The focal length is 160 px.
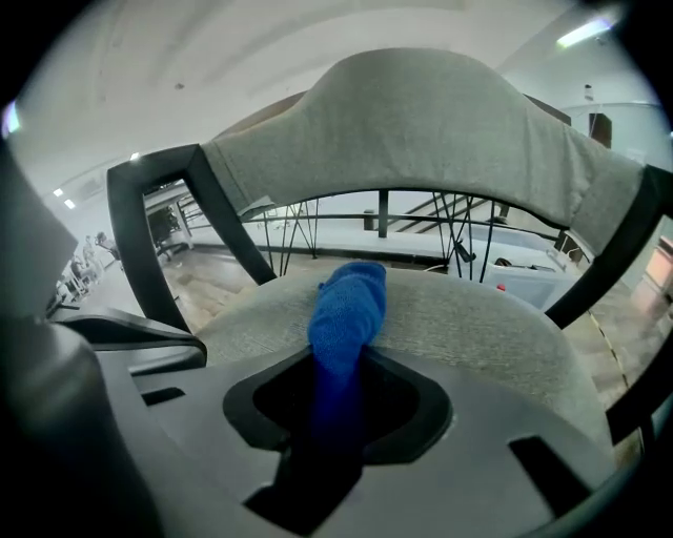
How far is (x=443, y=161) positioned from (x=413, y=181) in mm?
55

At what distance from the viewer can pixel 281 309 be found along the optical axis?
0.517 feet

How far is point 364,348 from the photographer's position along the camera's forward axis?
94mm

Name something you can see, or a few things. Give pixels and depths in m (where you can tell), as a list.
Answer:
- seat (483,326)
- cloth (346,306): 0.108 m

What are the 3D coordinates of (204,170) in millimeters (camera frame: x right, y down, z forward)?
(-153, -112, 134)

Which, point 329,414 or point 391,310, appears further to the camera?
point 391,310

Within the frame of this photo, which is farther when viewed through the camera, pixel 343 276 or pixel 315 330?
pixel 343 276

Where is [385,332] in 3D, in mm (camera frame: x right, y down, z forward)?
(39, 53, 123)

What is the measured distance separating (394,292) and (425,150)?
8.39 inches

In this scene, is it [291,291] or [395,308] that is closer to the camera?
[395,308]

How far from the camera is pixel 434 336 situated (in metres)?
0.112

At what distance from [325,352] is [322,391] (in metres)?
0.023

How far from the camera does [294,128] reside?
180mm

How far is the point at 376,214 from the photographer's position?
3.203 ft

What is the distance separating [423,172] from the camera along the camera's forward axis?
20.5cm

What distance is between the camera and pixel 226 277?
104.3 cm

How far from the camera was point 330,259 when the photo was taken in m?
1.105

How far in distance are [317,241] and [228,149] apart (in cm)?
101.7
